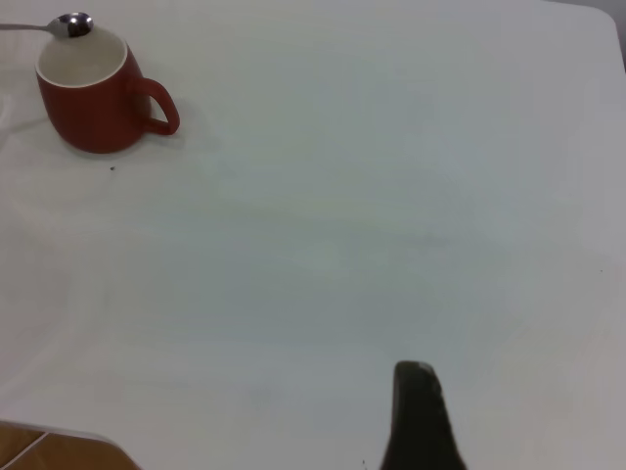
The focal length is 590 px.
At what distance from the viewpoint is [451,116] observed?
0.619m

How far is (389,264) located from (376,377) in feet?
0.340

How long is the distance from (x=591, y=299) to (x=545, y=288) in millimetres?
38

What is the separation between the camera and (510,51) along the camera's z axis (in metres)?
0.670

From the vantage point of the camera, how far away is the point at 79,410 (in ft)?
1.508

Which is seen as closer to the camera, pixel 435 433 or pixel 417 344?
pixel 435 433

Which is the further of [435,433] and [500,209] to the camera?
[500,209]

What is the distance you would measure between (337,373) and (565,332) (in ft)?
0.635

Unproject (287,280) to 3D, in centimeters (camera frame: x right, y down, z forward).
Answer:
(-1.8, 3.5, 51.9)

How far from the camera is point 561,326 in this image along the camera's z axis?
501 millimetres

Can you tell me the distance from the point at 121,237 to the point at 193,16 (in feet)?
0.986

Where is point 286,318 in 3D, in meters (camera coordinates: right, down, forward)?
(-0.018, 0.066, 0.500)

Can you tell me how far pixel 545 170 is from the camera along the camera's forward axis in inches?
23.03

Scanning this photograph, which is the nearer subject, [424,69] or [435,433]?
[435,433]

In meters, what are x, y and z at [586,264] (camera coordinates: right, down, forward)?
(0.247, 0.022, 0.532)

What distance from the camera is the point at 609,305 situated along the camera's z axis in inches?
20.16

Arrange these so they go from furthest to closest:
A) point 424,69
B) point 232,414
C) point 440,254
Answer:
point 424,69 > point 440,254 > point 232,414

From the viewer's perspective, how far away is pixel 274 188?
1.869ft

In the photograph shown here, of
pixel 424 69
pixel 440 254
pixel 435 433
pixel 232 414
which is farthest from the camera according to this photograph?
pixel 424 69

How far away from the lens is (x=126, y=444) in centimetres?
44.7

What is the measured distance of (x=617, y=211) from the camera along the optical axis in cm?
56.2

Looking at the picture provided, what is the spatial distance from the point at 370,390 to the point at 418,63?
372 millimetres

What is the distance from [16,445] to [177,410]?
0.120 metres
